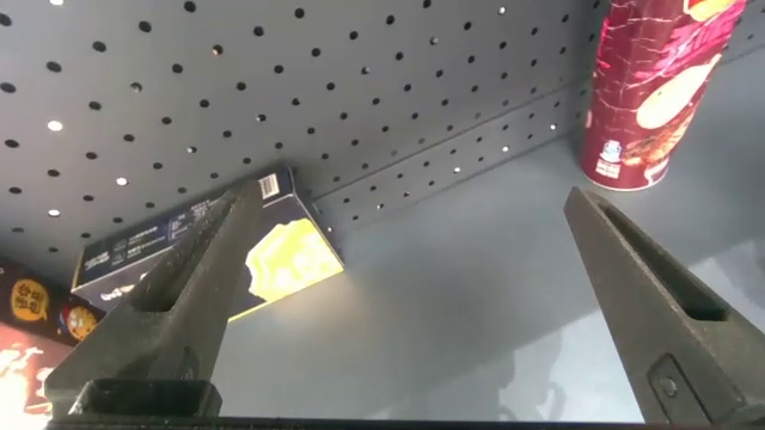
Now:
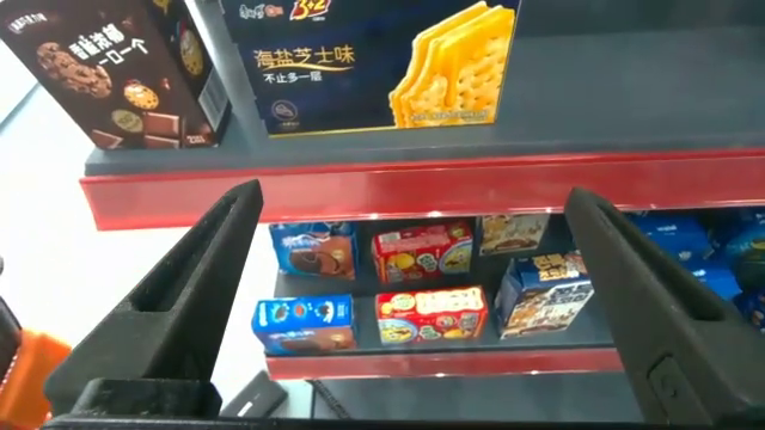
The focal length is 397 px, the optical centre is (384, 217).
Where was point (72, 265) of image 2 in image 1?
out of view
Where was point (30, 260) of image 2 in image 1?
out of view
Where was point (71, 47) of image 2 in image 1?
out of view
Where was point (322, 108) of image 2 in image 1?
out of view
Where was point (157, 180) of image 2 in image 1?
out of view
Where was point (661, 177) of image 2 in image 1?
out of view
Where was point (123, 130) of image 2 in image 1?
out of view
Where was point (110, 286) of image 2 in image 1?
out of view
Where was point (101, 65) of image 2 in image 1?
out of view
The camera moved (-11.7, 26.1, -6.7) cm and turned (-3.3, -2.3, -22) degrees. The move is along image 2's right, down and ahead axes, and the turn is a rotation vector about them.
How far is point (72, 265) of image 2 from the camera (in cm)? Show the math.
In image 1: out of view, so can't triangulate
Depth ~ 119.4 cm
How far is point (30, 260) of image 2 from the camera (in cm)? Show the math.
In image 1: out of view, so can't triangulate
Depth ~ 120.6 cm
